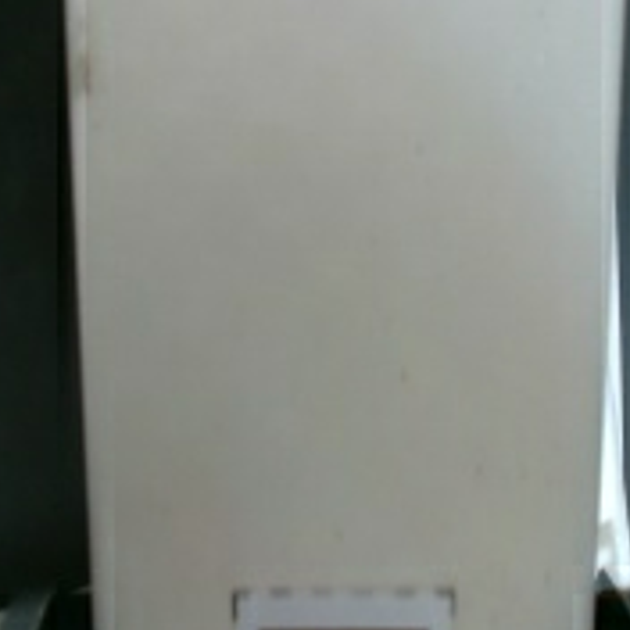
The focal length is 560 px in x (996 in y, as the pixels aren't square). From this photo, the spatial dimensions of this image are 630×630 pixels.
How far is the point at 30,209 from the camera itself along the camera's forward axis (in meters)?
0.256

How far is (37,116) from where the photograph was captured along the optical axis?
25.1 cm

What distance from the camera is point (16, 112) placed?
0.822 feet

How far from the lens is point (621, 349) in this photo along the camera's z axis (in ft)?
0.909

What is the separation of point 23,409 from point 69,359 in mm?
27

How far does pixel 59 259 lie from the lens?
0.259m

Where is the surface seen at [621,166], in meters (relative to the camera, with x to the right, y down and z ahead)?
(0.140, -0.038, 0.267)

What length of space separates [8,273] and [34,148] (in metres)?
0.036

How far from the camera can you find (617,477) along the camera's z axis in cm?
28.4

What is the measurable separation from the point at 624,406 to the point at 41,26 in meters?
0.289

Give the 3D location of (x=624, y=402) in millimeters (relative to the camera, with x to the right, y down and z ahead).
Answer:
(149, 24, 280)

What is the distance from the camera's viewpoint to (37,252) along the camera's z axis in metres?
0.258

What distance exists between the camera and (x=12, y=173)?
0.832 feet

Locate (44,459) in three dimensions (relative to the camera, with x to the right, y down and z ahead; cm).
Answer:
(-13.1, 3.9, 26.9)

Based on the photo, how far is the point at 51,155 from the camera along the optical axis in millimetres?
253
